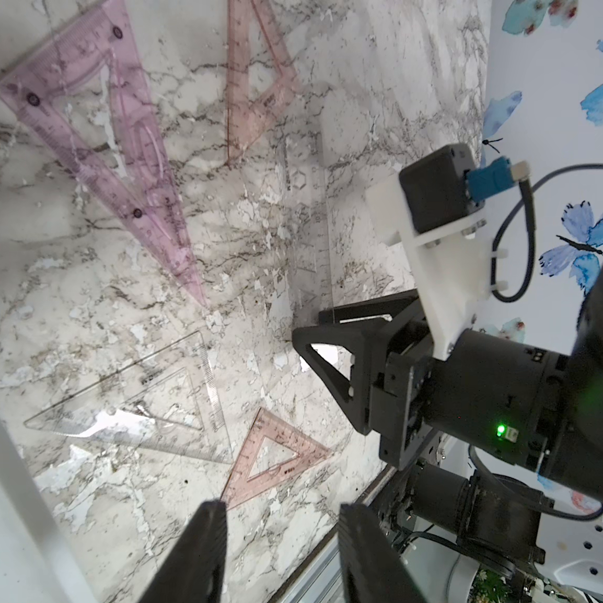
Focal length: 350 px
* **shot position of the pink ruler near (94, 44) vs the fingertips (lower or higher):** higher
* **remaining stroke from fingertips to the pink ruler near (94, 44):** 11.2 cm
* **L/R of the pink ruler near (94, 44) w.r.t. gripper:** left
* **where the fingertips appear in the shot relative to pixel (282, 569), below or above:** above
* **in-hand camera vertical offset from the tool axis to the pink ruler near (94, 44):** 11.7 cm up
